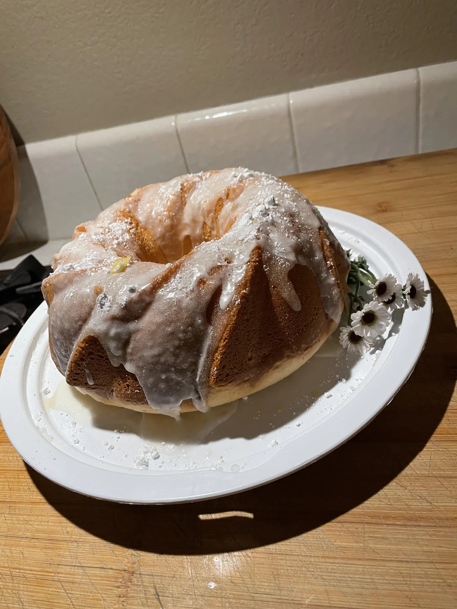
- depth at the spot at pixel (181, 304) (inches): 18
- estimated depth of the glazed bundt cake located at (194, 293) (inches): 18
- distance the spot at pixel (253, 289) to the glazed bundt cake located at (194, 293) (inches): 2
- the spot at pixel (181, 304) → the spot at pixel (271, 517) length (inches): 7
